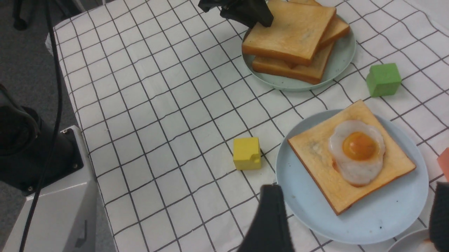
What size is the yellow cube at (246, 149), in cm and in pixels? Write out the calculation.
Physical size ≈ 4.5 cm
Edge pixels: (246, 138), (247, 169)
Size in the image = √((247 - 246)² + (169 - 138)²) = 31 px
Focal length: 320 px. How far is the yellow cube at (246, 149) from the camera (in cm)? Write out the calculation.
Depth = focal length · physical size / size in the image = 320 · 4.5 / 31 = 46.5 cm
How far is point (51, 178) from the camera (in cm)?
48.8
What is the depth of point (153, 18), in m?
0.658
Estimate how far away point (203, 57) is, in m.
0.582
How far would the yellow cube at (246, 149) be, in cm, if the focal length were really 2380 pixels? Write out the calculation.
Depth = focal length · physical size / size in the image = 2380 · 4.5 / 31 = 345.5 cm
